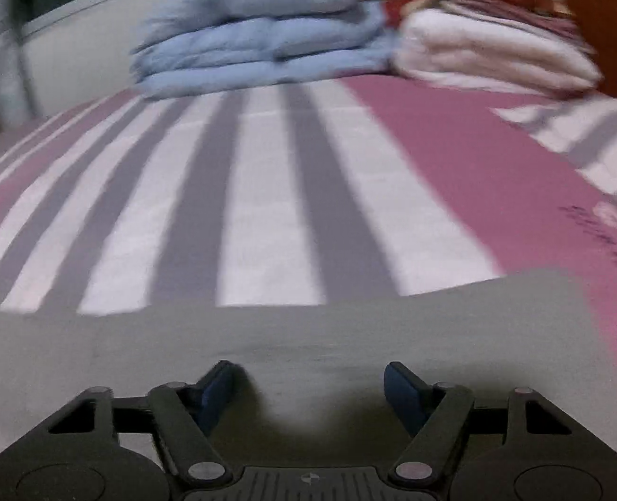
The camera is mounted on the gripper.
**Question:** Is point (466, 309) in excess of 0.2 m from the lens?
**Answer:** No

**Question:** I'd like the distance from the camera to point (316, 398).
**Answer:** About 0.123 m

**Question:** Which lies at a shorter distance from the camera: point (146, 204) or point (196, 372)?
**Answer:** Point (196, 372)

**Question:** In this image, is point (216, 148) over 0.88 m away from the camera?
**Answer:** No

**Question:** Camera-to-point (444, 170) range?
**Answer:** About 0.302 m

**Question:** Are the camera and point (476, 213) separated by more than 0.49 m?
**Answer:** No

